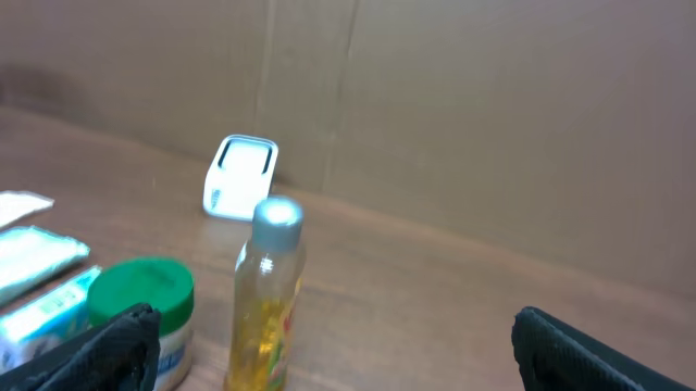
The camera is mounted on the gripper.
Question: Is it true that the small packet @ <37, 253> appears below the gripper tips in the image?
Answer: no

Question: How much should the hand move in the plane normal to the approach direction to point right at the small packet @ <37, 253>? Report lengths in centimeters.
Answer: left 29.4 cm, down 11.9 cm

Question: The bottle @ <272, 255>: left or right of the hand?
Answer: left

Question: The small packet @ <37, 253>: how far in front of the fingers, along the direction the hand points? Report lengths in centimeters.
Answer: about 20.4 cm

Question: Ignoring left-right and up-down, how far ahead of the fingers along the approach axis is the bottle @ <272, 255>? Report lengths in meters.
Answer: about 0.110 m

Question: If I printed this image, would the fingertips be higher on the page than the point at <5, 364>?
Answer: yes

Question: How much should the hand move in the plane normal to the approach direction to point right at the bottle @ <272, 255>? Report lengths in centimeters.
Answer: left 4.5 cm, down 5.4 cm

